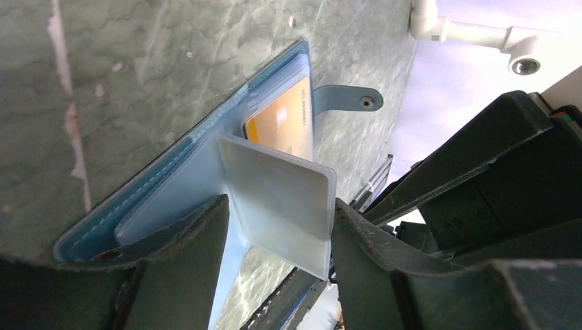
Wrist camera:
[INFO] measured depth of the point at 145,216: 0.114 m
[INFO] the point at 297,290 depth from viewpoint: 0.337 m
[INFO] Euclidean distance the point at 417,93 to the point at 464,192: 0.521 m
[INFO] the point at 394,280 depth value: 0.055 m
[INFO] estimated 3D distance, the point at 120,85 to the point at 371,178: 0.513 m
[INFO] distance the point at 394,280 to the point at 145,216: 0.096 m
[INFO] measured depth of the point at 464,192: 0.164 m
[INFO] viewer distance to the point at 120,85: 0.093 m
